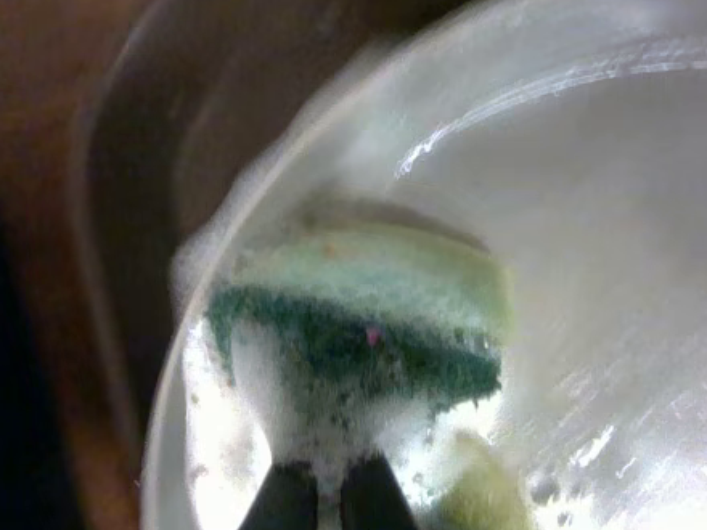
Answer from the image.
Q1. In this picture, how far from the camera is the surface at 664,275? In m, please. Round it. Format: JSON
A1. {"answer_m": 0.09}

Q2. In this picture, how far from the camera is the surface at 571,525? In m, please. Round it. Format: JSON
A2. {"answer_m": 0.10}

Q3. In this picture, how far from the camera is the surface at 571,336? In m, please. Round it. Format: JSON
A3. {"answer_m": 0.10}

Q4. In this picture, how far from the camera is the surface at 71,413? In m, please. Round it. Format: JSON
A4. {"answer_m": 0.11}

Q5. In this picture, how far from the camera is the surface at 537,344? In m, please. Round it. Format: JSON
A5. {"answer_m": 0.10}

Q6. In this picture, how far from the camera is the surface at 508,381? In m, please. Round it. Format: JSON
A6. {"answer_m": 0.10}

